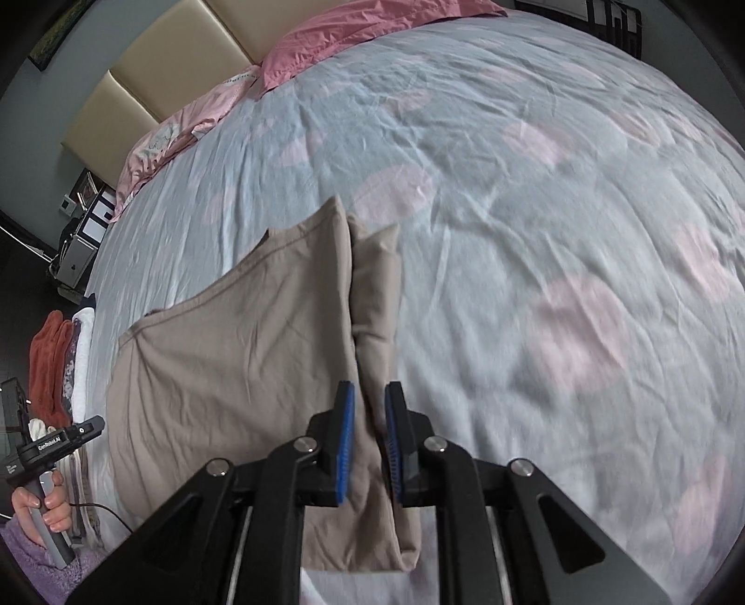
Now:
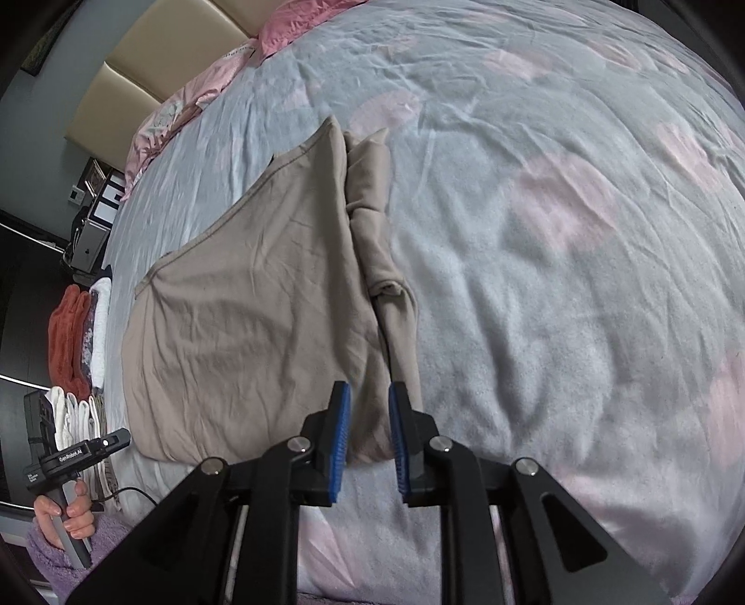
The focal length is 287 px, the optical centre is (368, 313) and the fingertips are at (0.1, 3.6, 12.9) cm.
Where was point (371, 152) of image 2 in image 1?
[381, 264]
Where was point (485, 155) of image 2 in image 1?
[504, 271]
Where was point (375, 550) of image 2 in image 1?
out of view
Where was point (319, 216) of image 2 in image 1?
[320, 330]
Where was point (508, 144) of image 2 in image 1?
[529, 260]
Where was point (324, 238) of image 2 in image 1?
[327, 360]
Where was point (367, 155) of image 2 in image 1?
[376, 266]
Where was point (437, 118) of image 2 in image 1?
[453, 212]
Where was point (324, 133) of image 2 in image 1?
[326, 218]
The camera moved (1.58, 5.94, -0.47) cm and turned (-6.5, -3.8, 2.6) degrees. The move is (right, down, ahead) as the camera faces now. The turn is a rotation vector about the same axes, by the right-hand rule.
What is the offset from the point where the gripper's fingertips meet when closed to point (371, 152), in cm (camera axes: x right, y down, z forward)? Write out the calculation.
Match in image 1: (381, 264)
Lens distortion: too large to triangulate
Estimated depth: about 18.4 cm
Right of the camera: about 0.2 cm
Down from the camera: about -11.7 cm
Offset = (right, down, depth) - fingertips = (0.2, -11.7, 18.4) - (0.1, 3.6, 12.9) = (0.1, -15.3, 5.5) cm
Between the fingers? no
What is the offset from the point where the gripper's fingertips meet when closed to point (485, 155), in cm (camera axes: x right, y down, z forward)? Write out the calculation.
Match in image 1: (504, 271)
Lens distortion: too large to triangulate
Estimated depth: about 16.1 cm
Right of the camera: about 8.0 cm
Down from the camera: about -10.8 cm
Offset = (right, down, depth) - fingertips = (8.0, -10.8, 16.1) - (0.1, 3.6, 12.9) = (7.9, -14.4, 3.2) cm
Between the fingers? no
